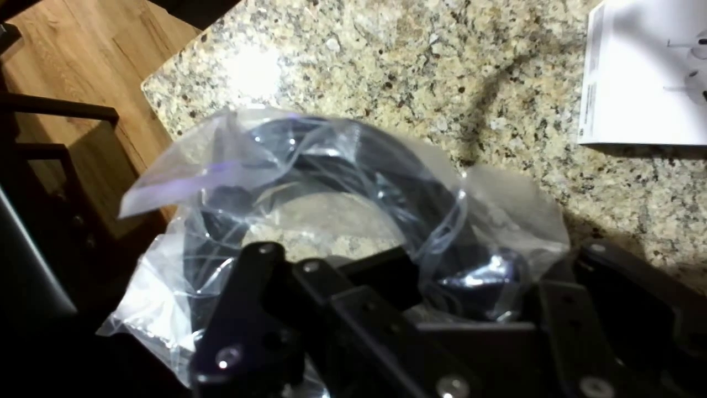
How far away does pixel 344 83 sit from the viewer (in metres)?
0.349

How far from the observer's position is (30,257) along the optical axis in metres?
0.883

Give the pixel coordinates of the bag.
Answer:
(381, 169)

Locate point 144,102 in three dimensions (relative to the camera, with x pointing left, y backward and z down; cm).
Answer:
(70.5, -135.1, -32.4)

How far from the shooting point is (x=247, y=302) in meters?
0.100

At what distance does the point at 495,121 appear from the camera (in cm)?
32.8

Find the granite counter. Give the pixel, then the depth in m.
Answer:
(481,49), 0.323 m

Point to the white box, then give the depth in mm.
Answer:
[646,77], 280 mm

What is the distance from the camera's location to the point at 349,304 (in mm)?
94

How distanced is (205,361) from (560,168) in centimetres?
31.8

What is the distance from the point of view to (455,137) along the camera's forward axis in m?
0.336

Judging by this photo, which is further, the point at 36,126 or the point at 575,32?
the point at 36,126

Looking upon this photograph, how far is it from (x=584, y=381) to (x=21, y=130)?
6.174 feet

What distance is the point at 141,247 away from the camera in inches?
55.65

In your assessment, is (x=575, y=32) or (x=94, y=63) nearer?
(x=575, y=32)

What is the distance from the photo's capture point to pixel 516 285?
0.104 meters

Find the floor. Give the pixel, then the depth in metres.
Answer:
(119, 46), 1.346 metres

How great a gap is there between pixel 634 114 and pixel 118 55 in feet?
4.964

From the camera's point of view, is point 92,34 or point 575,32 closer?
point 575,32

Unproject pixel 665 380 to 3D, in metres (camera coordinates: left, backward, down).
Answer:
(-0.070, -0.093, 0.041)

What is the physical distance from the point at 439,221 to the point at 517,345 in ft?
0.171
